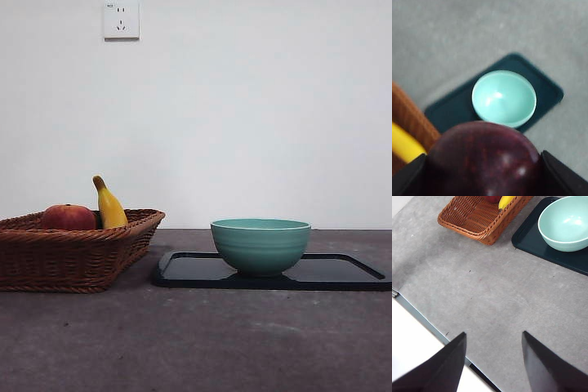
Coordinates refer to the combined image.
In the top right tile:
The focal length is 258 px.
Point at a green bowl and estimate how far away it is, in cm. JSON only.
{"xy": [504, 98], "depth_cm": 53.8}
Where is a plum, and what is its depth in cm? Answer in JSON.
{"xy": [484, 180], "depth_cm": 9.5}
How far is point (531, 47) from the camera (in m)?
0.634
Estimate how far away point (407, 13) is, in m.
0.669
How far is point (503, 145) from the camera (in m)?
0.106
